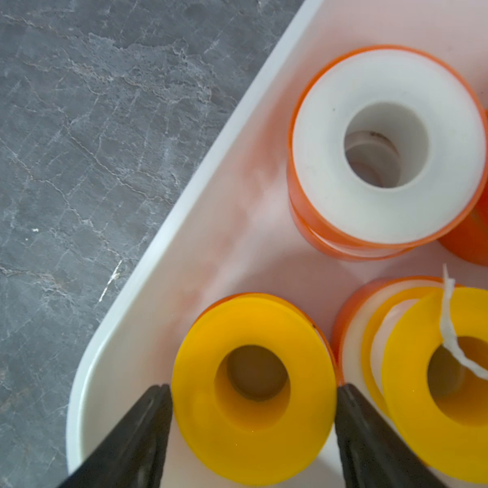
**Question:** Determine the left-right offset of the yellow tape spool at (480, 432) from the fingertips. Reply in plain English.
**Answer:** Taken left-right from the claw, the yellow tape spool at (480, 432) is located 2.9 in right.

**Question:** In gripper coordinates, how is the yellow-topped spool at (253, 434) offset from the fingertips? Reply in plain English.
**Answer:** The end effector reaches the yellow-topped spool at (253, 434) with its fingertips after moving 0.0 in left, 0.4 in down and 0.2 in back.

